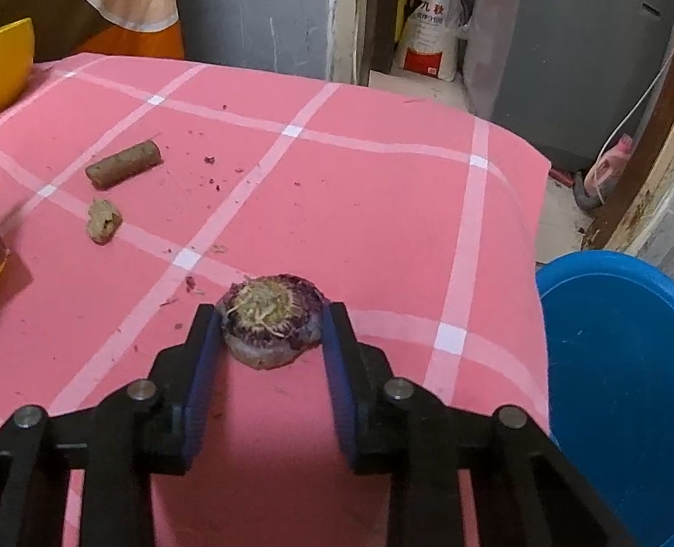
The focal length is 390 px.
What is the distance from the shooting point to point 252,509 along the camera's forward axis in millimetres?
89

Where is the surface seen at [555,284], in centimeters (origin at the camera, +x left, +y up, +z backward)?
(-17.5, -1.4, -27.1)

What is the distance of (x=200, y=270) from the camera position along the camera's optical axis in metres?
0.14

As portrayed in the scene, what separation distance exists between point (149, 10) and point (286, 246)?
1.498 feet

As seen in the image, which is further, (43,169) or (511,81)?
(511,81)

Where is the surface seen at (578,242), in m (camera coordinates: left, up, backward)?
(-0.652, 0.056, -0.878)

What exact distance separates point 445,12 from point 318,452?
4.935 ft

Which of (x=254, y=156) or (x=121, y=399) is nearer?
(x=121, y=399)

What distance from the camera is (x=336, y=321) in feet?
0.36

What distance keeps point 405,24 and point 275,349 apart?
1.53 m

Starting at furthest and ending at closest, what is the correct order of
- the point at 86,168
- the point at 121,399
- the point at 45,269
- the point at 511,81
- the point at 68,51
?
the point at 511,81
the point at 68,51
the point at 86,168
the point at 45,269
the point at 121,399

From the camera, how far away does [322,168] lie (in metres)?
0.18

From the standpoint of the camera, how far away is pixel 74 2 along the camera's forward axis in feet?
0.91

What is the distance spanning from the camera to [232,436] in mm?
102

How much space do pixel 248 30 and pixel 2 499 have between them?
2.308ft

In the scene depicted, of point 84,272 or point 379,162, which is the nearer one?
point 84,272

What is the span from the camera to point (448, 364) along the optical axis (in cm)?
11.3

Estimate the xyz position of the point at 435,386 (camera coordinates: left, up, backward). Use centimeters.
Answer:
(-3.0, -3.4, -10.9)

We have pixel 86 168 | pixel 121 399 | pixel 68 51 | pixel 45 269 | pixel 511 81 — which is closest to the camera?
pixel 121 399

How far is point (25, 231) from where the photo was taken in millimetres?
142

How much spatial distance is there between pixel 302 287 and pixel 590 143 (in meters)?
1.15

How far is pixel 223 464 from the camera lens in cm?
9.7

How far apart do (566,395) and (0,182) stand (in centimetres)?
57.4
